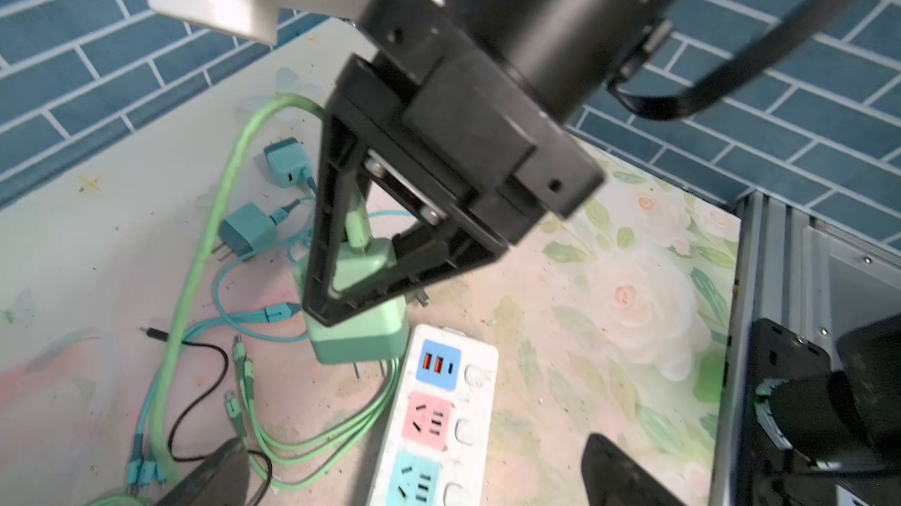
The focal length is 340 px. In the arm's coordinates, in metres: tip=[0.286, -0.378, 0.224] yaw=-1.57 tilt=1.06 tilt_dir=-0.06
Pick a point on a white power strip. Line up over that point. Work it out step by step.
White power strip: at (427, 484)
Spot straight below the gripper: (383, 480)
Gap right in the image ≈ 0.032 m
Gap up in the image ≈ -0.003 m
Image right, in the arm's axes = (cos(yaw), sin(yaw)) = (cos(-1.57), sin(-1.57)) = (0.001, -1.000)
Image up, in the arm's axes = (-sin(yaw), cos(yaw)) = (1.000, 0.001)
Move = gap right × image right + gap up × image up = 0.032 × (0.001, -1.000) + (-0.003) × (1.000, 0.001) = (-0.003, -0.032) m
Goal = tip + move = (0.286, -0.378) + (-0.003, -0.032) = (0.283, -0.410) m
Length of the move = √((-0.003)² + (-0.032)²) = 0.032 m
Lined up already (within 0.02 m)? 0.032 ≥ 0.02, so no
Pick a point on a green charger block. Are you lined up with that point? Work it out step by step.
Green charger block: at (370, 337)
Spot straight below the gripper: (383, 480)
Gap right in the image ≈ -0.014 m
Gap up in the image ≈ 0.046 m
Image right, in the arm's axes = (cos(yaw), sin(yaw)) = (cos(-1.57), sin(-1.57)) = (0.001, -1.000)
Image up, in the arm's axes = (-sin(yaw), cos(yaw)) = (1.000, 0.001)
Move = gap right × image right + gap up × image up = -0.014 × (0.001, -1.000) + 0.046 × (1.000, 0.001) = (0.046, 0.014) m
Goal = tip + move = (0.286, -0.378) + (0.046, 0.014) = (0.332, -0.364) m
Length of the move = √(0.046² + 0.014²) = 0.048 m
Lined up (within 0.02 m)? 0.048 ≥ 0.02, so no
